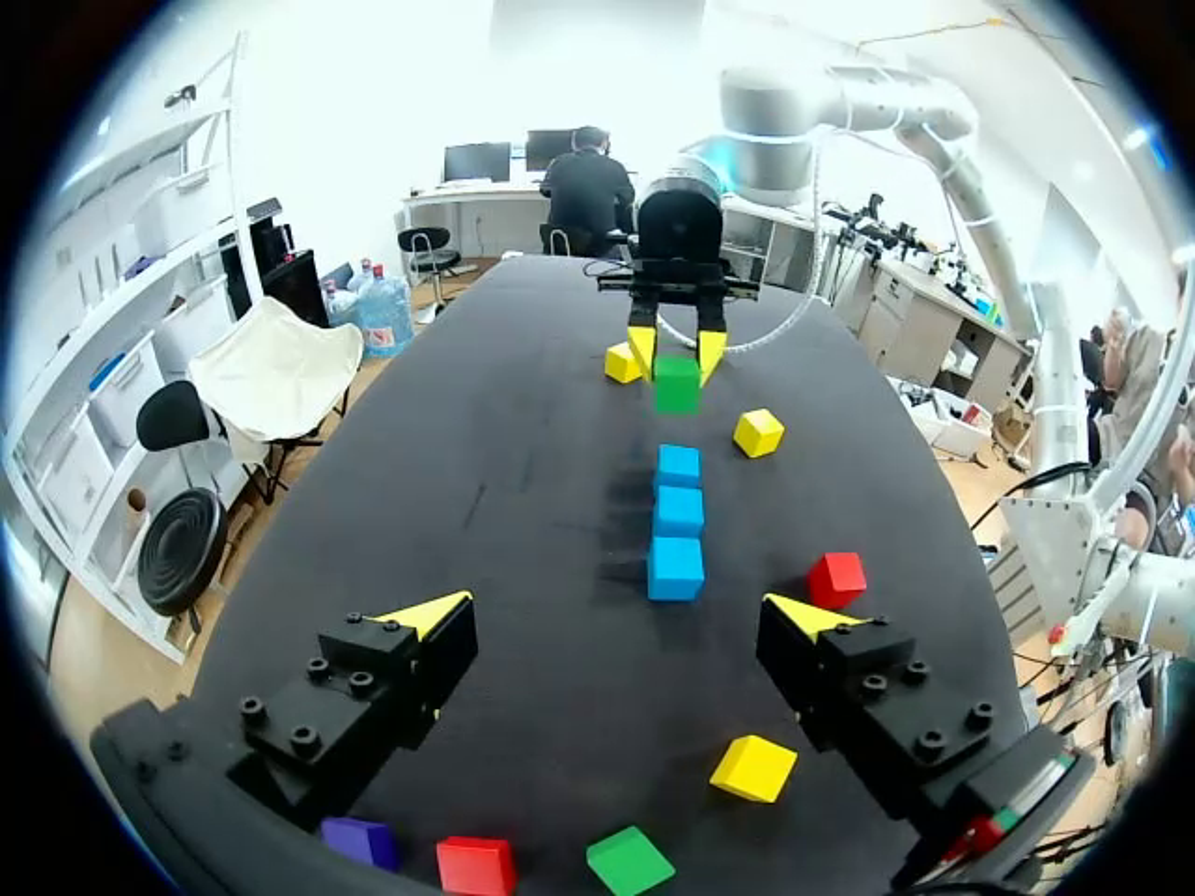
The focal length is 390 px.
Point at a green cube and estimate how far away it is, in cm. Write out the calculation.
Location: (678, 374)
Edge pixels: (676, 357), (676, 413)
Size in pixels = 413 - 357 = 56 px
Physical size ≈ 3.8 cm
Distance = focal length · physical size / size in pixels = 390 · 3.8 / 56 = 26.5 cm
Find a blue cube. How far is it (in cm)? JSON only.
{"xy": [674, 560], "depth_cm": 23.0}
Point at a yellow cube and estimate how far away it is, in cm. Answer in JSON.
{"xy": [757, 434], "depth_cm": 32.8}
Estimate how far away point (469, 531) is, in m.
0.264
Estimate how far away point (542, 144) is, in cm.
216.0
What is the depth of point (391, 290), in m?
1.593
